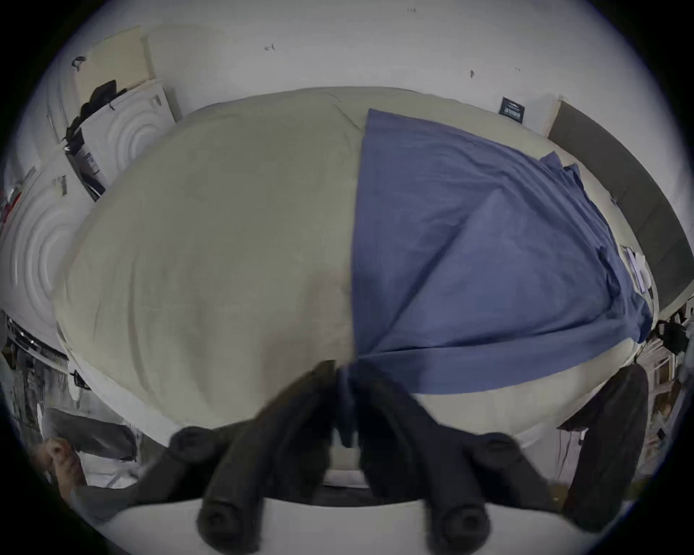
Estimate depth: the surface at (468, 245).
16.7 cm
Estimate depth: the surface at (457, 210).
18.8 cm
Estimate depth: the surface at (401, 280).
15.7 cm
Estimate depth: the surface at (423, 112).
39.1 cm
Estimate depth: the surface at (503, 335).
14.3 cm
